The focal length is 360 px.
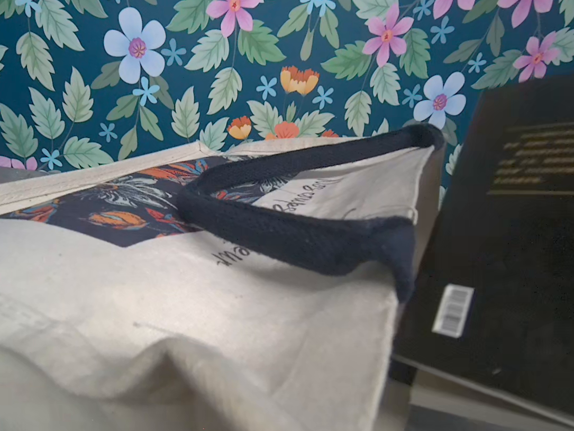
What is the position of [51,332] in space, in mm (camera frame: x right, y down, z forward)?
(-64, 30, 84)

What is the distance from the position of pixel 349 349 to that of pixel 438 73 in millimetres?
645

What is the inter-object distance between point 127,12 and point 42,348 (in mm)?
515

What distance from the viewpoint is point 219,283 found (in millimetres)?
117

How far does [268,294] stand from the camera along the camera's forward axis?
113 mm

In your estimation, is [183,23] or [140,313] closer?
[140,313]

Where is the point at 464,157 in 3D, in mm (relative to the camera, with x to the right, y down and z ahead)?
(80, -24, 190)

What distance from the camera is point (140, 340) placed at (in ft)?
0.297

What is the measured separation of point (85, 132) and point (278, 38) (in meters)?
0.320

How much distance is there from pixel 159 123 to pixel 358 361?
1.763ft

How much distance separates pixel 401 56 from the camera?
615mm

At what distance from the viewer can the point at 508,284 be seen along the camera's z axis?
133 mm

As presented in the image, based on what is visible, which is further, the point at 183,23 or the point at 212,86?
the point at 212,86

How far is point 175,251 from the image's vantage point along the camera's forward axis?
0.427ft

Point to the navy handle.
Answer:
[301, 238]

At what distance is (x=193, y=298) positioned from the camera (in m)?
0.108

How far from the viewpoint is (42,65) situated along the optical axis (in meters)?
0.465

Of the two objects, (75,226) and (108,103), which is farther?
(108,103)
